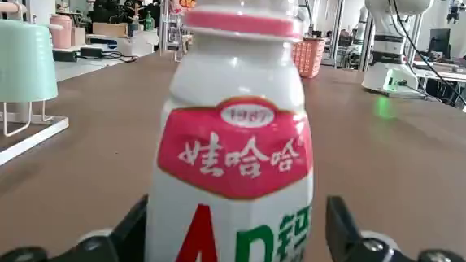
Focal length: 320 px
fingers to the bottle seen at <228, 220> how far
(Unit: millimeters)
Distance is 63 mm.
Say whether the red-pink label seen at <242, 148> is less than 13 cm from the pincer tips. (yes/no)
yes
